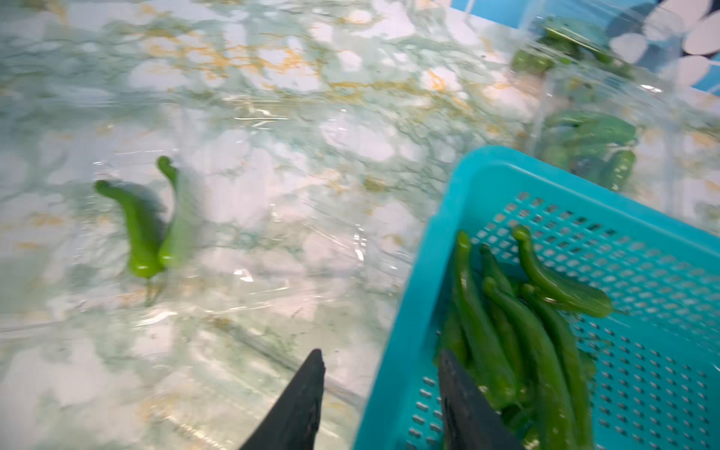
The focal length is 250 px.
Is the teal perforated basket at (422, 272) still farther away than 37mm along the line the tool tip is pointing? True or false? true
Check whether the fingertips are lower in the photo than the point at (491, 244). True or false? True.
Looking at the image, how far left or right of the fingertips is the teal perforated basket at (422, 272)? 26mm right or so.
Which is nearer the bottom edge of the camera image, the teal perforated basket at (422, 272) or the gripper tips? The gripper tips are nearer the bottom of the camera image than the teal perforated basket at (422, 272).
